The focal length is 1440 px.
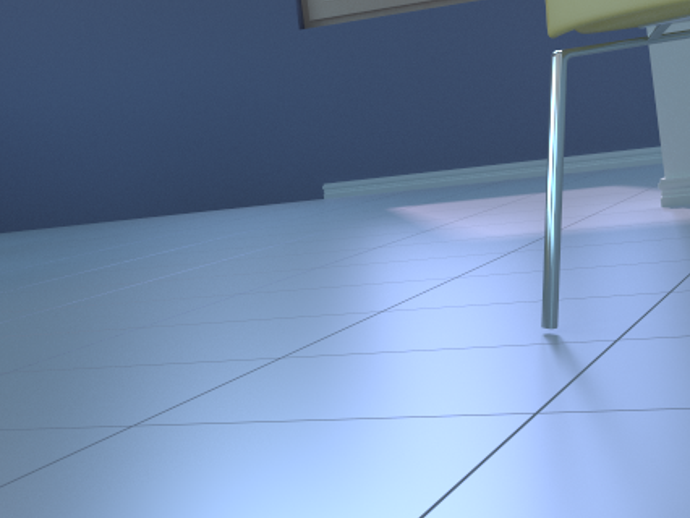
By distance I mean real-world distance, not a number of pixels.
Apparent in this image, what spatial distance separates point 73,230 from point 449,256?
3457mm

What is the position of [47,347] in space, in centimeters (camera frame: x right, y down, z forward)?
(-43, 13, 205)

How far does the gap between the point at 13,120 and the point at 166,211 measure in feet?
2.91

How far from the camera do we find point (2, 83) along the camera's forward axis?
6507 mm

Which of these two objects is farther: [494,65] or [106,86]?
[106,86]

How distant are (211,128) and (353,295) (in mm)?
3982

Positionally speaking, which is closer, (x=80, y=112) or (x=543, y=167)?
(x=543, y=167)

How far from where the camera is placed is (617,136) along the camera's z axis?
5.55 metres

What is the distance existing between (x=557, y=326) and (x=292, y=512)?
30.3 inches

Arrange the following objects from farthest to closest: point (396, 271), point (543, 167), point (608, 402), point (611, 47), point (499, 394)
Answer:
point (543, 167), point (396, 271), point (611, 47), point (499, 394), point (608, 402)

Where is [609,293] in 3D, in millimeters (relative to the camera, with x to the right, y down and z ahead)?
(344, 44, 1928)

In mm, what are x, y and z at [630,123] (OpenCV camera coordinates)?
(1072, -514, 5521)

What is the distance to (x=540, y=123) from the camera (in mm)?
5645

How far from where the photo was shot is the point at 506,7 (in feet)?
18.5

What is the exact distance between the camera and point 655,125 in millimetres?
5490

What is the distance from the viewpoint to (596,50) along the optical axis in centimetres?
164

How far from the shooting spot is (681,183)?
3299 mm

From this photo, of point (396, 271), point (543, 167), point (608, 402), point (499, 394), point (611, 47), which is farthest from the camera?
point (543, 167)

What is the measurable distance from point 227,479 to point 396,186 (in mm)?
4807

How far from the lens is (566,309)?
1.82 m

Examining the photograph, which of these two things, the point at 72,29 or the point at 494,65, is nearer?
the point at 494,65

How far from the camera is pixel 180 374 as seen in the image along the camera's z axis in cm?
165

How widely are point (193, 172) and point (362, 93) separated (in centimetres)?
85
